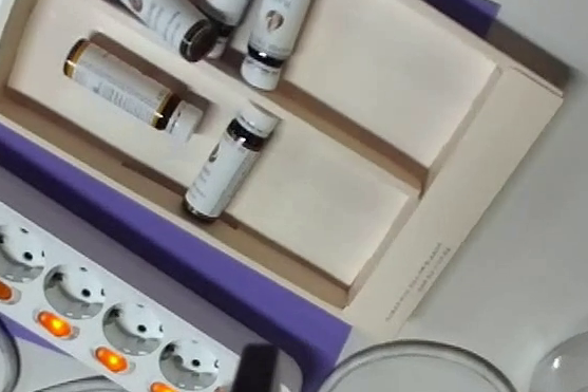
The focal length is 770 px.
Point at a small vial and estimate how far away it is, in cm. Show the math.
Position in the image: (246, 134)
Edge pixels: (194, 218), (262, 111)
Size in the image = √((262 − 194)² + (218 − 111)²) = 127 px
Physical size ≈ 7.7 cm
Distance = focal length × physical size ÷ size in the image = 770 × 7.7 ÷ 127 = 46.7 cm
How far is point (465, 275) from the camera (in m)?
0.503
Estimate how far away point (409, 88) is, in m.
0.447
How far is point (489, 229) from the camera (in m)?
0.488
